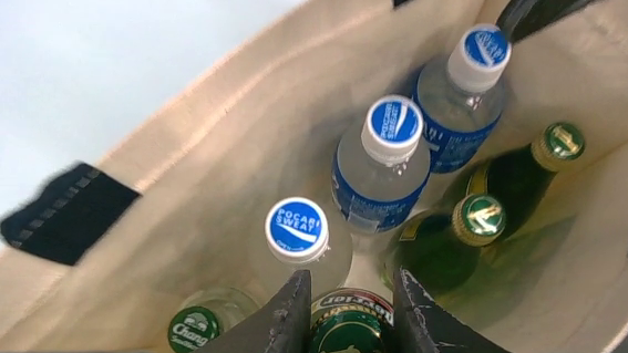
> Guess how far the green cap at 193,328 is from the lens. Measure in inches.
Depth: 8.9 in.
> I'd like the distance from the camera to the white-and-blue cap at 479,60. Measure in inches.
Roughly 9.4 in.
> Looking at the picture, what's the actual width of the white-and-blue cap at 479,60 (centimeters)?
About 2.9 cm, judging by the image.
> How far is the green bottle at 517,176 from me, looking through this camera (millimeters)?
It's roughly 297 mm from the lens.
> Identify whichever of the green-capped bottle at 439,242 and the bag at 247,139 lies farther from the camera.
It's the green-capped bottle.
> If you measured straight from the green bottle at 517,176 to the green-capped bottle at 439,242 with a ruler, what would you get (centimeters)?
Estimated: 7.5 cm.
